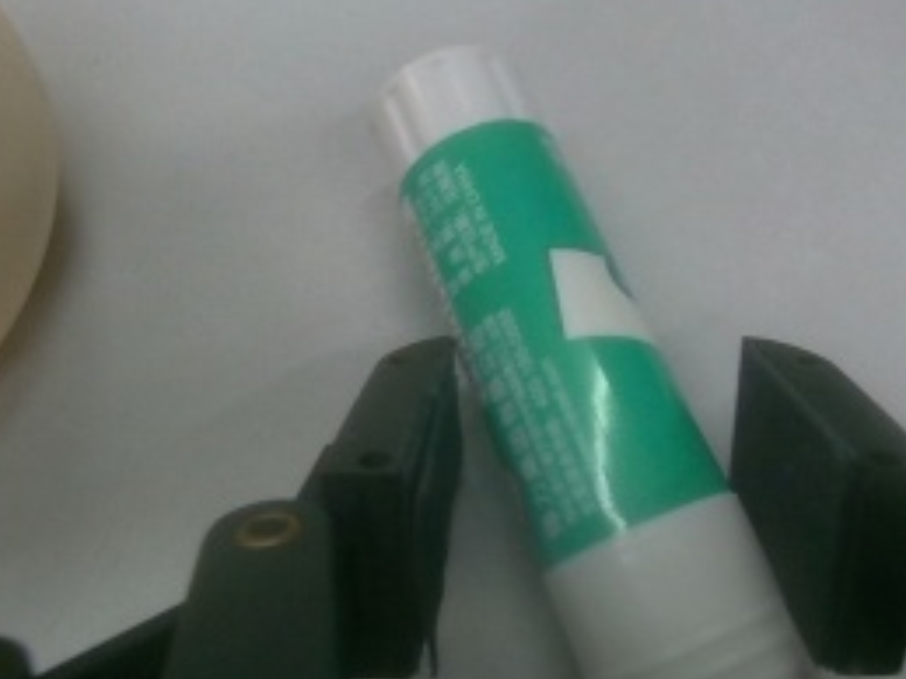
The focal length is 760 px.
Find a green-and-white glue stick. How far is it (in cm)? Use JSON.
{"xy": [578, 397], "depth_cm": 8.9}
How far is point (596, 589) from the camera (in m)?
0.09
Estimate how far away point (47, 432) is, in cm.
10.8
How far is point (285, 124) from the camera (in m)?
0.13
